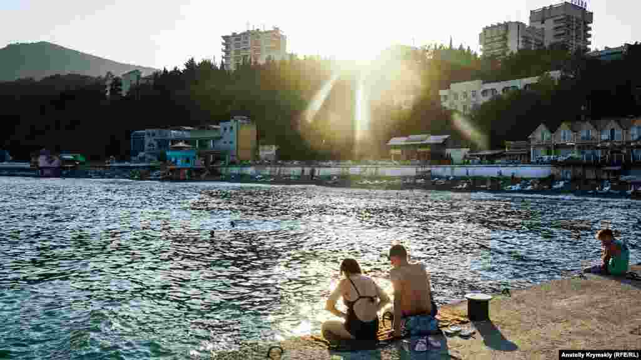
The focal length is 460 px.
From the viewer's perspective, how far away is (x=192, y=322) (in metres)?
10.6

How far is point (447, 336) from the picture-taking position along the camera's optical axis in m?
7.74

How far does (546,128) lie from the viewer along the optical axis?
232 ft

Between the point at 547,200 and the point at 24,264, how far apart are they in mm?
46741

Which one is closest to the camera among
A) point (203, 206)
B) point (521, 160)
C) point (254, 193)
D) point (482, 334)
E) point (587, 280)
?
point (482, 334)

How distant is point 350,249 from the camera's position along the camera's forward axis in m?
20.1

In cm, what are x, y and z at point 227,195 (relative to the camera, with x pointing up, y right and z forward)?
(-194, -1176, 5812)

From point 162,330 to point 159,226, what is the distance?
19.6 metres

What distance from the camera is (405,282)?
294 inches

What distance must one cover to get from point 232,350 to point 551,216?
30.6 metres

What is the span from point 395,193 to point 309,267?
4622 centimetres

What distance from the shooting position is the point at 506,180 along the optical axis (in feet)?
210

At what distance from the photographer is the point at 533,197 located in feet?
171

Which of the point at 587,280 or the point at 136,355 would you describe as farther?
the point at 587,280

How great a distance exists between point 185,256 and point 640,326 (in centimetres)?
1555

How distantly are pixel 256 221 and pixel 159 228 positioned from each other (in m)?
6.29

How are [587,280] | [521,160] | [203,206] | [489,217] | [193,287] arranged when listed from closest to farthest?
1. [587,280]
2. [193,287]
3. [489,217]
4. [203,206]
5. [521,160]

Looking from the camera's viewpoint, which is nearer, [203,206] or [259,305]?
[259,305]

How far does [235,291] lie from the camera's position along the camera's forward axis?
1333 centimetres

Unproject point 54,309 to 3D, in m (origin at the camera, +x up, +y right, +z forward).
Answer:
(-3.30, -6.77, 11.67)

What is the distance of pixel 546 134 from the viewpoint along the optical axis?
2781 inches

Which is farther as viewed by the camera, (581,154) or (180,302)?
(581,154)

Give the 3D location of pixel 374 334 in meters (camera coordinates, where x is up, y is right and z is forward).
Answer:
(-2.54, 0.89, 7.52)
